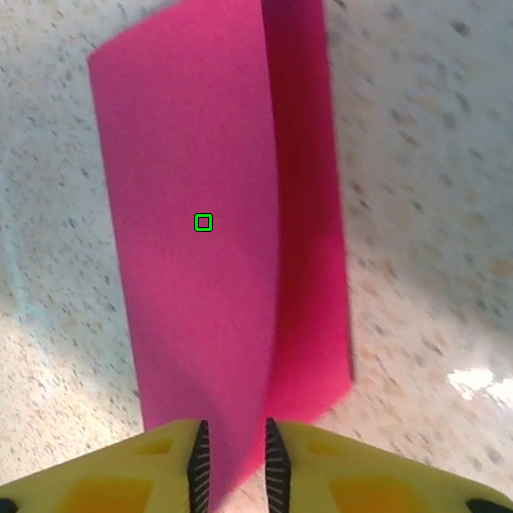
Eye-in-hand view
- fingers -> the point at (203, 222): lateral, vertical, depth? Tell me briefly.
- 10 mm left, 12 mm up and 73 mm forward, relative to the hand.
